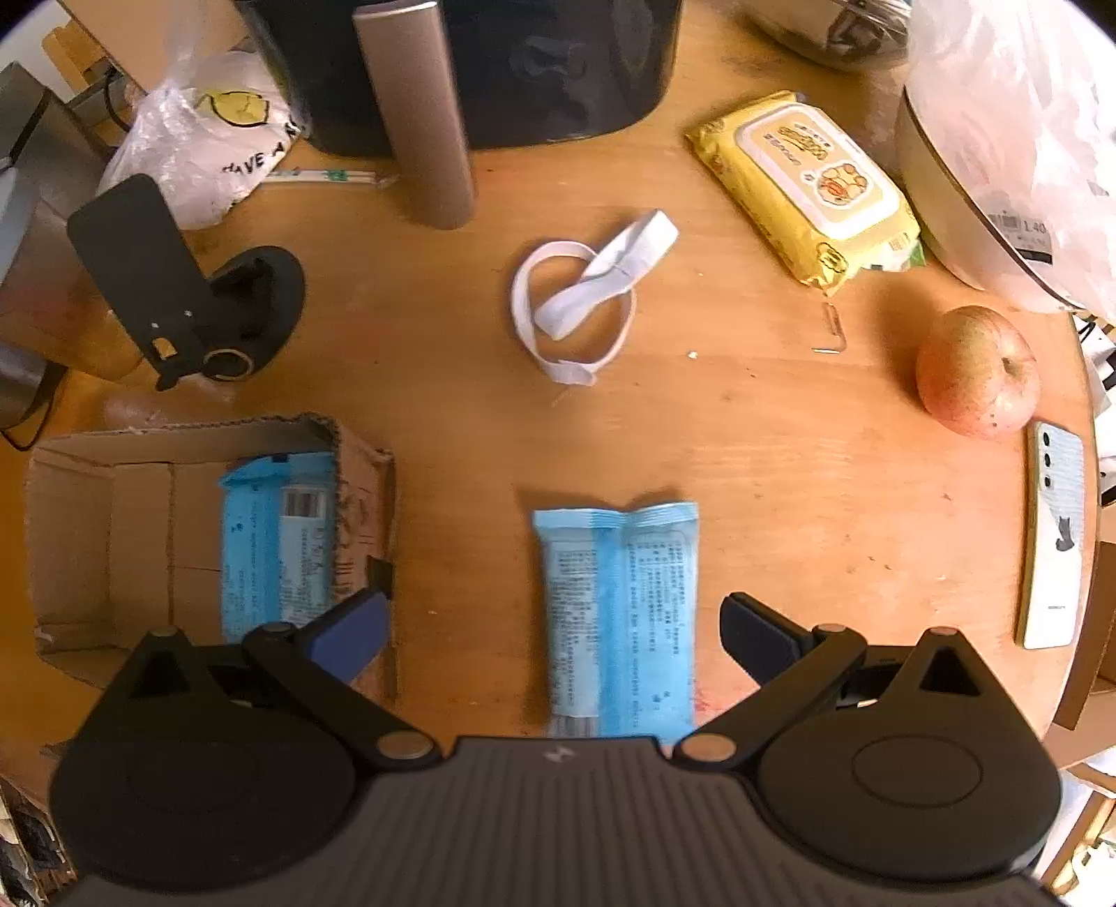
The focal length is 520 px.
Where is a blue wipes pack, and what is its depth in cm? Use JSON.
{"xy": [621, 574], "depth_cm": 22.5}
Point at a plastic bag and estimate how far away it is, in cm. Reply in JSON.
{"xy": [215, 127], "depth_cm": 21.5}
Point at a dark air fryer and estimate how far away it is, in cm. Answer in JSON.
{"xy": [544, 70], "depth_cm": 20.8}
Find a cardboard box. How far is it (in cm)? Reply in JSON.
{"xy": [122, 508], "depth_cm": 25.0}
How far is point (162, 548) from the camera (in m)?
0.247
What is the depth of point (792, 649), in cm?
8.8
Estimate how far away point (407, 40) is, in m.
0.135
